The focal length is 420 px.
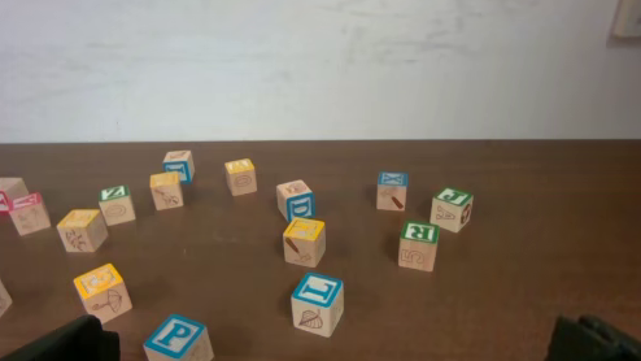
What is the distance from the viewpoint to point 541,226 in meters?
0.433

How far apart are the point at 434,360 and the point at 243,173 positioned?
299mm

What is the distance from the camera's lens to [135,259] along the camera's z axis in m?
0.399

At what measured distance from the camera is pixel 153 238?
43.0 cm

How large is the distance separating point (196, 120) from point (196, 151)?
53 millimetres

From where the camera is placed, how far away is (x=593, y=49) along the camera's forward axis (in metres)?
0.572

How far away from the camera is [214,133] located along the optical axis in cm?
65.6

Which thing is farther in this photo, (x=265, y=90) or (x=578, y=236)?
(x=265, y=90)

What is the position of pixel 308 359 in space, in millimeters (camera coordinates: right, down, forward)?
(-9, 125, 292)

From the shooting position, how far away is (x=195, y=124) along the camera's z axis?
2.132ft

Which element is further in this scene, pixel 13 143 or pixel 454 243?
pixel 13 143

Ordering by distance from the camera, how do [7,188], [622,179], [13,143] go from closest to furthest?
[7,188]
[622,179]
[13,143]

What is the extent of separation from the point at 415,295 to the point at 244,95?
0.403 meters

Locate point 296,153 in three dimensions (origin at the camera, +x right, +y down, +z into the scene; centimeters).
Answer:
(-3.5, -3.8, 60.8)

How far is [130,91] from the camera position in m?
0.628

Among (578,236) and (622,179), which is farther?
(622,179)

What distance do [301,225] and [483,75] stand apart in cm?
37.4

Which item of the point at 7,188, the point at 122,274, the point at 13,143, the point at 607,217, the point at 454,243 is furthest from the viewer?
the point at 13,143

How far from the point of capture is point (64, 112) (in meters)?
0.649

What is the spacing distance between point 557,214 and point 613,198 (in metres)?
0.085

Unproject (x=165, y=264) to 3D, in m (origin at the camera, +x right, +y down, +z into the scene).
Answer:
(-0.146, 0.079, 0.392)

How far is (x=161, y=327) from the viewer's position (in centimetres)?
28.0

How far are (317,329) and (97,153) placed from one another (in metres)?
0.484
